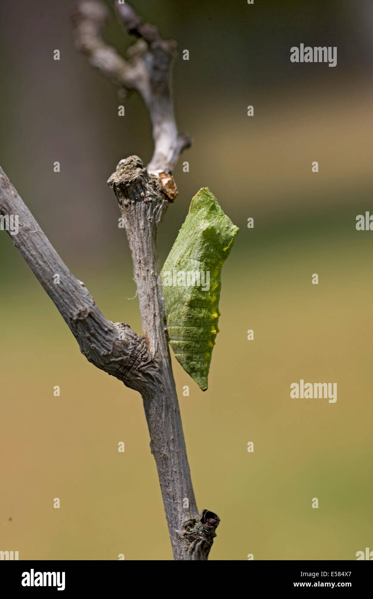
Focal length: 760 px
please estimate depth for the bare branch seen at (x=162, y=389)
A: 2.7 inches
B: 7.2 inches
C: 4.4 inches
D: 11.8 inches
C
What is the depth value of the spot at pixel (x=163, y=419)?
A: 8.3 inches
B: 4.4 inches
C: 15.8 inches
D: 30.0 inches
B
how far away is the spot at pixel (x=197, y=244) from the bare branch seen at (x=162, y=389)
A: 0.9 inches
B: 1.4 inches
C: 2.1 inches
A
